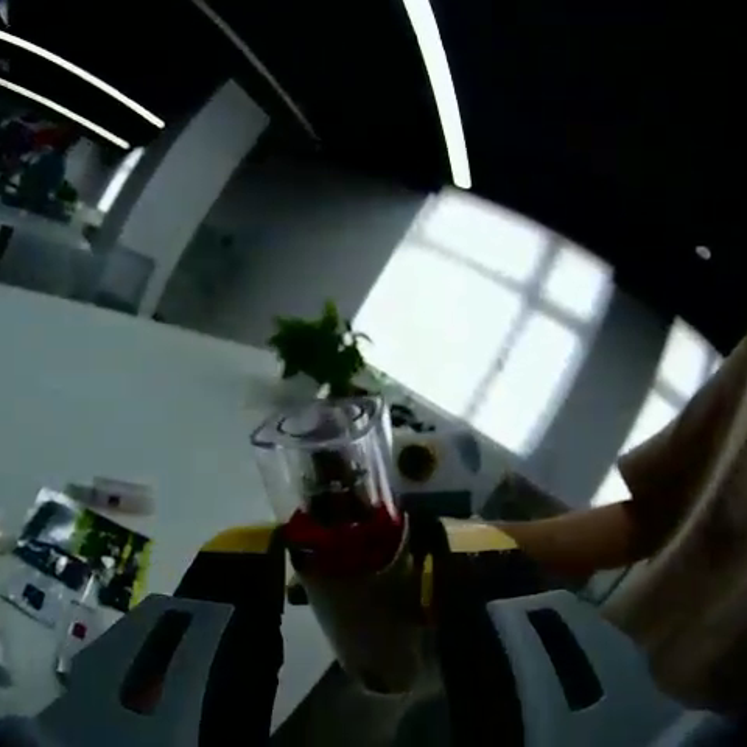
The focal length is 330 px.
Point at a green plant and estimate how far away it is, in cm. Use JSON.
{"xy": [319, 349], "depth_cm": 109.5}
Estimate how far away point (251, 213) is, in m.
2.891
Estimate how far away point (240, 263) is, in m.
2.892
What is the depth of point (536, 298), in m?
2.127
